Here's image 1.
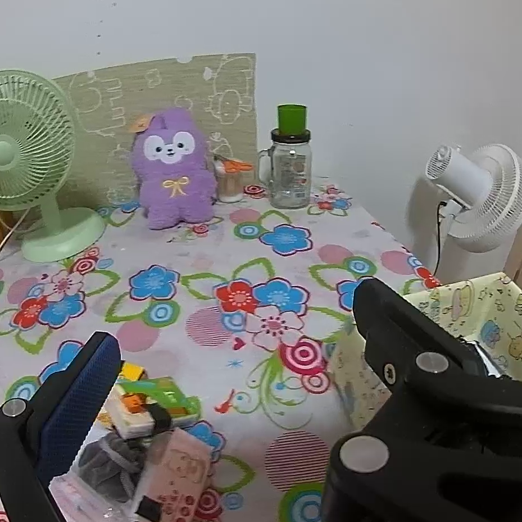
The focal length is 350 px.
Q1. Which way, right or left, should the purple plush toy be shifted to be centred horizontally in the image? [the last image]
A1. right

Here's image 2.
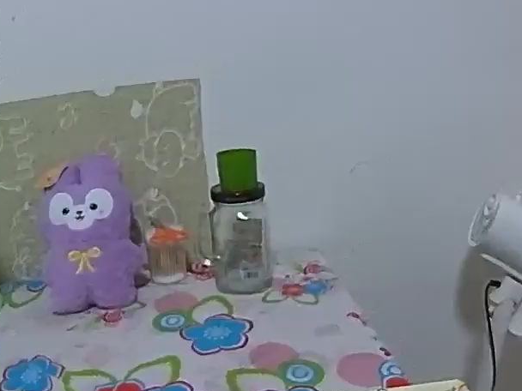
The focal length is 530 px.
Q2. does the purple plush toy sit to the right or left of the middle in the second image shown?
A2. left

